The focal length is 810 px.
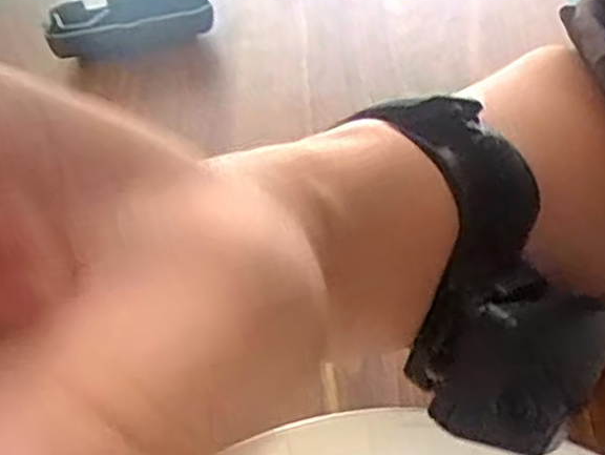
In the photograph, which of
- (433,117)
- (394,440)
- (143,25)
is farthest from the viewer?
(143,25)

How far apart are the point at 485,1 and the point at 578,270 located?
1.068 feet

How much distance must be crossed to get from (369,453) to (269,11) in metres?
0.406

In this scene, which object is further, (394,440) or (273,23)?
(273,23)

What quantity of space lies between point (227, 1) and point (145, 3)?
9.9 centimetres

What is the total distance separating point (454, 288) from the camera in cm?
21.8

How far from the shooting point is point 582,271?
0.291m

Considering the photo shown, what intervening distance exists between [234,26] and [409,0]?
0.412 feet

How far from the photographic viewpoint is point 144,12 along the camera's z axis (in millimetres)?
541

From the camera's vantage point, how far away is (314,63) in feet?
1.696

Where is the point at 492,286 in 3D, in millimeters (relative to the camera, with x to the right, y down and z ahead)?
(52, 16, 222)

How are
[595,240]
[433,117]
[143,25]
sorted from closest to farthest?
1. [433,117]
2. [595,240]
3. [143,25]

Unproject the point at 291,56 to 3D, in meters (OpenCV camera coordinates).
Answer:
(-0.007, -0.110, 0.528)

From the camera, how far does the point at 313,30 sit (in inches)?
21.67

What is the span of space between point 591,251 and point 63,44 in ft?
1.317

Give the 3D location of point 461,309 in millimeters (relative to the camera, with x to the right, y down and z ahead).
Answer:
(43, 22, 219)

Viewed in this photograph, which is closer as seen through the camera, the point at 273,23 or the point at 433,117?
the point at 433,117

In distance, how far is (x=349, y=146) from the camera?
0.199m

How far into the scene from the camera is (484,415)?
0.629 feet

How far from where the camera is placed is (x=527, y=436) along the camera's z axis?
0.614 ft

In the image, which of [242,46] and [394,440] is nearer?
[394,440]

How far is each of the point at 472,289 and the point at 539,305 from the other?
0.070 feet

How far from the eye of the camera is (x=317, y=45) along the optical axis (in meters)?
0.535
